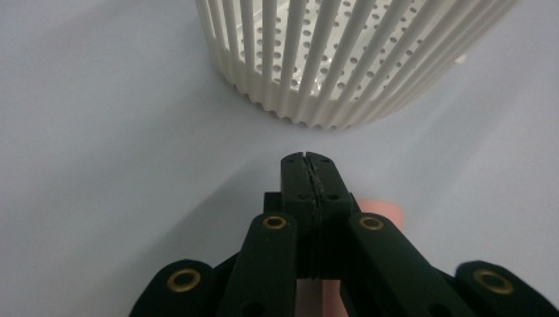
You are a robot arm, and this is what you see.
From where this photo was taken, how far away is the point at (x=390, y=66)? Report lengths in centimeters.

~9.2 cm

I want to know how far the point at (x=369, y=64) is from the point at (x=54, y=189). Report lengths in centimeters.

~13.9 cm

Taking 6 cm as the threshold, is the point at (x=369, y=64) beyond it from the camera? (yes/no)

yes

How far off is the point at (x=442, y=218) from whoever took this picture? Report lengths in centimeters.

~13.7 cm

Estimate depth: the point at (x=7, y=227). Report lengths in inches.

~4.6 in

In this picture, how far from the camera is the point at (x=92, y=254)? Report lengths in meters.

~0.117 m

